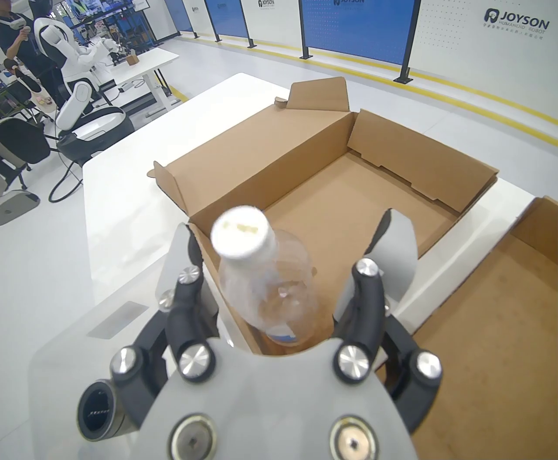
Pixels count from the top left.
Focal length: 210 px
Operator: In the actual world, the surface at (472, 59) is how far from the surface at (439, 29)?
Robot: 1.2 ft
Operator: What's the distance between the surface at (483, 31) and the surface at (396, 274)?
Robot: 7.7 ft
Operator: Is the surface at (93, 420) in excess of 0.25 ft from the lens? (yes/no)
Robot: Yes
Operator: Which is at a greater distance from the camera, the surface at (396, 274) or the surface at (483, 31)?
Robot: The surface at (483, 31)
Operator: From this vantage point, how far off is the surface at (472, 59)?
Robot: 4.9 ft
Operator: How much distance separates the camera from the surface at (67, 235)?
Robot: 5.1 ft
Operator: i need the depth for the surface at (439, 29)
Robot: 5.0 ft
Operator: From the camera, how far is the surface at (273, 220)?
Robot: 1.1 ft
